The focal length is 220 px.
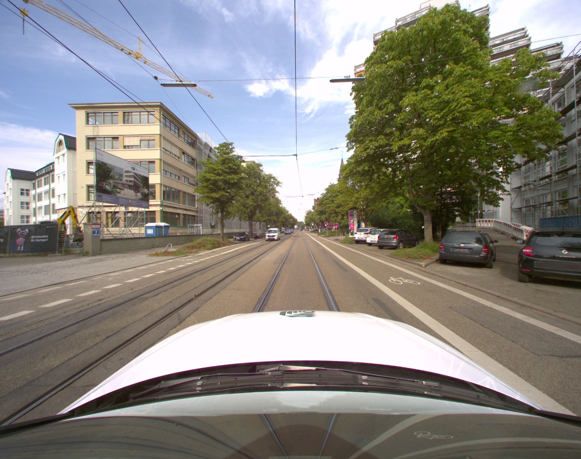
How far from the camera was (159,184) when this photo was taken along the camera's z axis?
111ft

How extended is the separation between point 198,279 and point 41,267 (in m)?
8.86

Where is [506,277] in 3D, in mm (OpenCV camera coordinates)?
(6537, 1491, 6692)

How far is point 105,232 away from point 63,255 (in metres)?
2.40

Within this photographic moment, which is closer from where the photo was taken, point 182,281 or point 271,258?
point 182,281

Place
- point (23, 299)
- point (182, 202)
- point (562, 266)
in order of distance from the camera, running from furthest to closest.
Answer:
1. point (182, 202)
2. point (562, 266)
3. point (23, 299)

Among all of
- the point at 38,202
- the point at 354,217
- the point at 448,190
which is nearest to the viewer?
the point at 448,190

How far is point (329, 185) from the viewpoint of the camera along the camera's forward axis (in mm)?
44865

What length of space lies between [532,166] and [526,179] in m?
1.83

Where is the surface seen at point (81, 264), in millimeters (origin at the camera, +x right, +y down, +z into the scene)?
(-10238, 1739, 10463)

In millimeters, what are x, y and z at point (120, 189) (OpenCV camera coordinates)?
(-12918, -2877, 16173)

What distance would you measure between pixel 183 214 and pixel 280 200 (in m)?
32.1

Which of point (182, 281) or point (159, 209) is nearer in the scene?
point (182, 281)

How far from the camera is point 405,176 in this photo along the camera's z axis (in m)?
13.9

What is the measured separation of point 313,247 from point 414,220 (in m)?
10.5

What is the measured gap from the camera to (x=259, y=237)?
137 feet

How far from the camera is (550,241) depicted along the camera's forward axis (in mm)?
6487

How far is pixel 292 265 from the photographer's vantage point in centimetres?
935

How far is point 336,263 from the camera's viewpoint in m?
9.74

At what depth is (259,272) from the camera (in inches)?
303

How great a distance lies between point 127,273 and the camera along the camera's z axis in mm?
8486

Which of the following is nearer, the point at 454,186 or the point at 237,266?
the point at 237,266

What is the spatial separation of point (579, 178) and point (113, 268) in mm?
26483
